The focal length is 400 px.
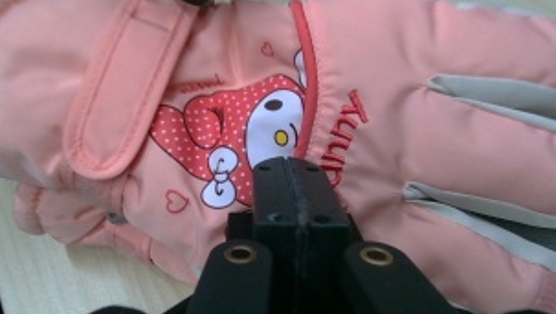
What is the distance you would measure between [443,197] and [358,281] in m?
0.049

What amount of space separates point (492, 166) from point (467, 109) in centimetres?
2.2

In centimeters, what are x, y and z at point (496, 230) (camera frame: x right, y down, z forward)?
(5.3, 1.8, 10.1)

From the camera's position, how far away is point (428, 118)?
11.2 cm

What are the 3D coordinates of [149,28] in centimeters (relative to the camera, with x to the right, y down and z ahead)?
(-3.8, -3.8, 11.5)

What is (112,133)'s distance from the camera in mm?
113

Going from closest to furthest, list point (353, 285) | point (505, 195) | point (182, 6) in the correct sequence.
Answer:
point (353, 285) < point (505, 195) < point (182, 6)

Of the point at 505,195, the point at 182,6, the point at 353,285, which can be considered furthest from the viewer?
the point at 182,6

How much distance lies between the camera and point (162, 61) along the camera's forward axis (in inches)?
4.49

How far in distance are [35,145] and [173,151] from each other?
0.041 m

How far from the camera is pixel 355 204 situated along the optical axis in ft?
0.325

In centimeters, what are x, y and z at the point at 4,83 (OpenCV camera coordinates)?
(-7.9, -2.1, 10.9)

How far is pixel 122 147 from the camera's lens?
113mm

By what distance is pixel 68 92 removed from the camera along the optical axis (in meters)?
0.111

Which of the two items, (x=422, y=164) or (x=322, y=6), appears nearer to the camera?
(x=422, y=164)

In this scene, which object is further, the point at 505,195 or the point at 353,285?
the point at 505,195

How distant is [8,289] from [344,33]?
6.67 inches

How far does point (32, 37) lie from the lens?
10.9cm

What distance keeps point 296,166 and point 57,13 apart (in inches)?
3.31

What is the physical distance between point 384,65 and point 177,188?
68 mm

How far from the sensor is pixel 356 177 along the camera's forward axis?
0.328 feet

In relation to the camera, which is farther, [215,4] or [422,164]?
[215,4]

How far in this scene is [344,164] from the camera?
0.100 meters
